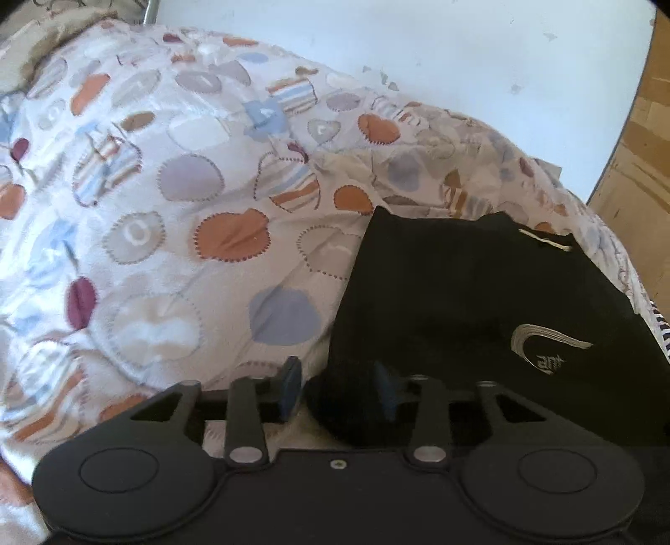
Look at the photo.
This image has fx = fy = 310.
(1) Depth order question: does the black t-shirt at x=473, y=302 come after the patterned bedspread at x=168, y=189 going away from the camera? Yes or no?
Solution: yes
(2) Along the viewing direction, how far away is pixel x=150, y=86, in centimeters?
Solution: around 25 centimeters
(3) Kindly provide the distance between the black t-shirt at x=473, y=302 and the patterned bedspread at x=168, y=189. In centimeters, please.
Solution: around 27 centimeters
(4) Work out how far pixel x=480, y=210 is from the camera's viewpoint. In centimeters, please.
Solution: around 38 centimeters
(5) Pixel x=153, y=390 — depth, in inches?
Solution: around 6 inches
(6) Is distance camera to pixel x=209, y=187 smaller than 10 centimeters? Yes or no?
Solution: no
